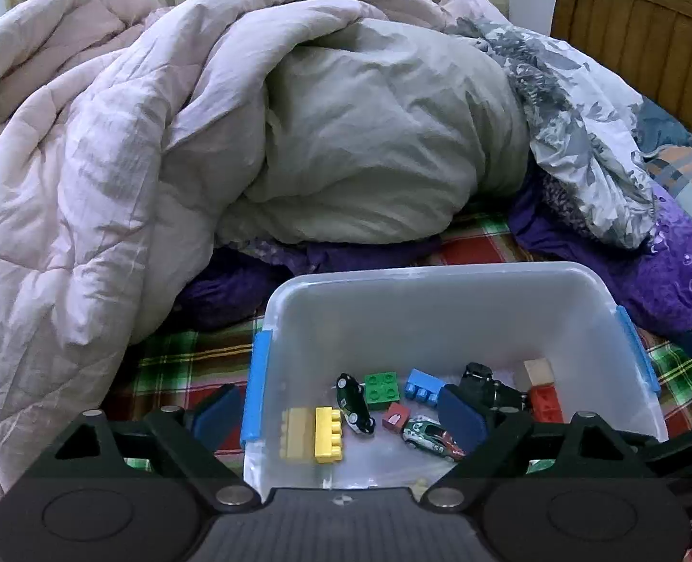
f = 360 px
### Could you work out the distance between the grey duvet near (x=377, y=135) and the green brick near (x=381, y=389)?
24.4 cm

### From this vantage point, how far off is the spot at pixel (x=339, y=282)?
26.7 cm

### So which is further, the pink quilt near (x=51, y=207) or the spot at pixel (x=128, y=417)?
the spot at pixel (x=128, y=417)

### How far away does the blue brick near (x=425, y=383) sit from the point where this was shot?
32.2 cm

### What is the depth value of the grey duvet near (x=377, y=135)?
32.3 cm

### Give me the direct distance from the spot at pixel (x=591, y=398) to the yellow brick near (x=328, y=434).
23.9 cm

